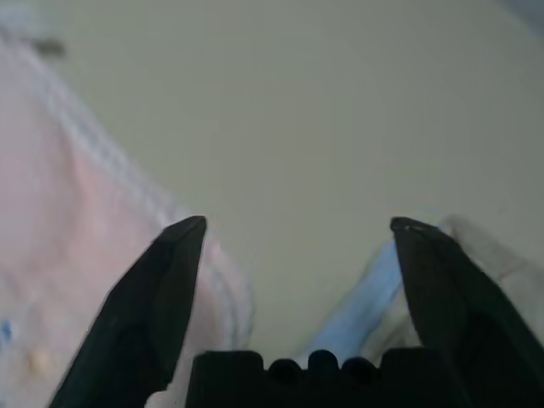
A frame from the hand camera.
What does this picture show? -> A blurry close-up shows a dark gripper over a plain pale surface, with a pale pink cloth on the left and bluish and beige fabric on the right.
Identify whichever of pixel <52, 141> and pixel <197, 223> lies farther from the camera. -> pixel <52, 141>
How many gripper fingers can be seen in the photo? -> Two gripper fingers can be seen.
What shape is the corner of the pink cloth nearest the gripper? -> Rounded.
